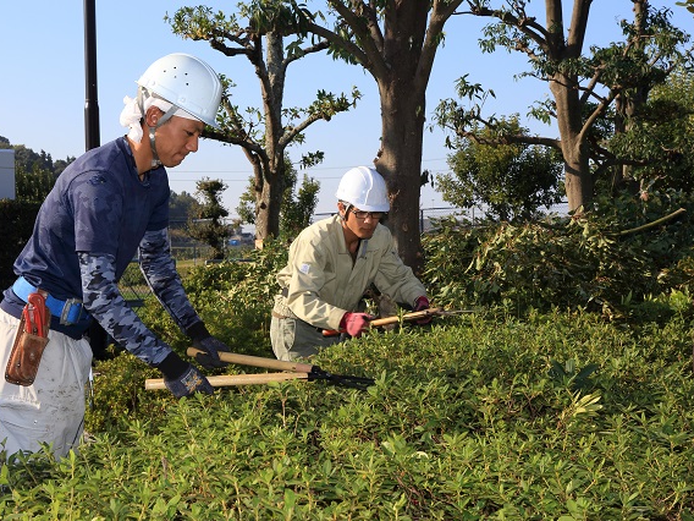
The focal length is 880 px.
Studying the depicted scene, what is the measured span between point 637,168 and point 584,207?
36.4 feet

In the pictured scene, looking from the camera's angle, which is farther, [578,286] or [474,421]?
[578,286]

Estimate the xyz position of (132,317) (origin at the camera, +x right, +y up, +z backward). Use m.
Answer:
(-0.97, -0.26, -4.01)

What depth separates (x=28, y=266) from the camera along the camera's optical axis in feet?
13.9

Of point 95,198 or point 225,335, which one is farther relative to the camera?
point 225,335

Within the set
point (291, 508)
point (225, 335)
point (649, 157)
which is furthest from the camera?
point (649, 157)

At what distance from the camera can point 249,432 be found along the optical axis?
3.38 m

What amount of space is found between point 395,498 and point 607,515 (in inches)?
25.8

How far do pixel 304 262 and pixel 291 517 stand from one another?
384 centimetres

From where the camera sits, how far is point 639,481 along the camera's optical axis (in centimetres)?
293

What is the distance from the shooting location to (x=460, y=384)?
3.99 metres

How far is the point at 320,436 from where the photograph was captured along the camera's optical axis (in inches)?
136

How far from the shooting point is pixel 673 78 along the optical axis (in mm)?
31045

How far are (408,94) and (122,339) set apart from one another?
7.06 metres

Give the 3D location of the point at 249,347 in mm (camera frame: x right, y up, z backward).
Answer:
(-836, -752, -7597)

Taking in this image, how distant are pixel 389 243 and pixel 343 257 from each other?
1.74 feet

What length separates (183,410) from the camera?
3587 mm

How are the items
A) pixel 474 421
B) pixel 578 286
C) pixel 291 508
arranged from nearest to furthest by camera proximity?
pixel 291 508, pixel 474 421, pixel 578 286

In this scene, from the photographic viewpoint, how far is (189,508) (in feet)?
8.95

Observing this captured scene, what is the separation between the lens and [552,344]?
5519 mm

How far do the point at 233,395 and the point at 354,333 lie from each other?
1.82 metres

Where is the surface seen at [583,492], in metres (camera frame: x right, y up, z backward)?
(0.73, -0.71, -2.70)

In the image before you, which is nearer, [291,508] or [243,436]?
[291,508]
